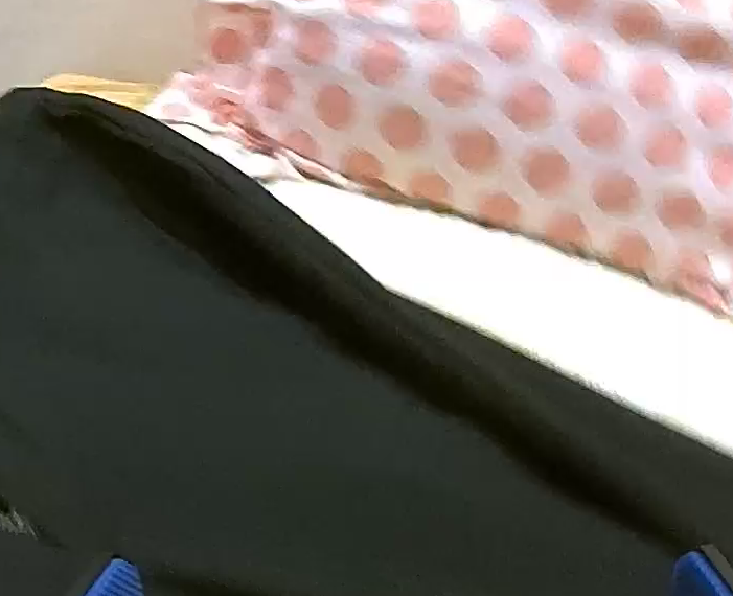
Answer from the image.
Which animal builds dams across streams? Beavers build dams across streams.
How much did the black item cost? The photo can't tell us what it cost.
Depth ordering question: the spot at (621, 345) in front of the black fabric pants at (225, 428) relative to the camera? no
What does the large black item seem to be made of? It seems to be made of fabric.
From this vantage point, how far off is the pink polka-dot ruffled pillow at (621, 62)? Report lengths in centimeters. around 34.8 cm
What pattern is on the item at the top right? It has rows of reddish-pink dots on a pale background.
